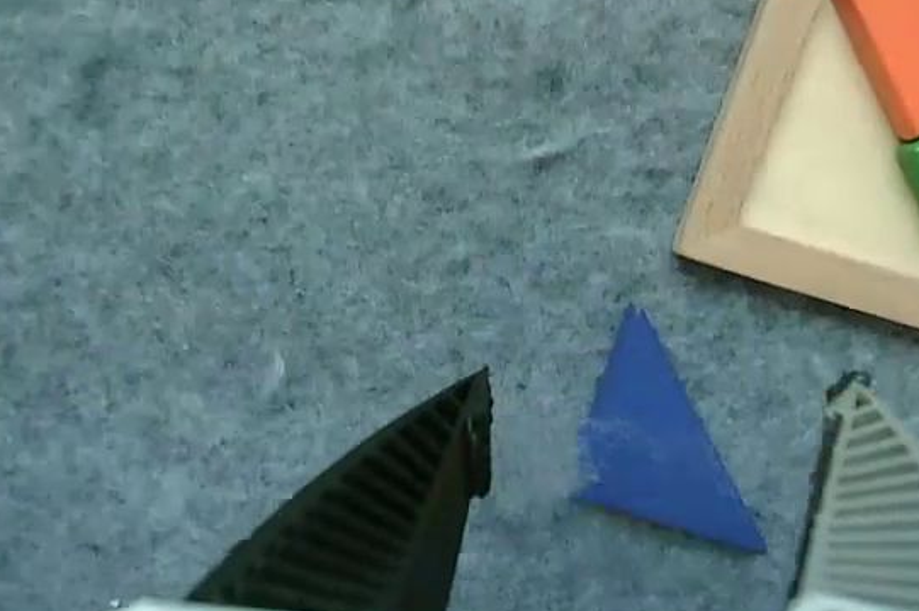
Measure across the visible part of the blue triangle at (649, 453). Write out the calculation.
Physical size ≈ 3.2 cm
Edges: (579, 490), (704, 425)
Size in the image = √((704 - 579)² + (490 - 425)²) = 141 px
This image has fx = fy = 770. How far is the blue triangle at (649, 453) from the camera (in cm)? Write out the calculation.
Distance = focal length · physical size / size in the image = 770 · 3.2 / 141 = 17.5 cm
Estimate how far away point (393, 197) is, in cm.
17.1
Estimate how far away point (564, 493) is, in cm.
18.1
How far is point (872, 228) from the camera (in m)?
0.16
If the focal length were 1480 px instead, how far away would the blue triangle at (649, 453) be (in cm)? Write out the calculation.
Distance = focal length · physical size / size in the image = 1480 · 3.2 / 141 = 33.6 cm
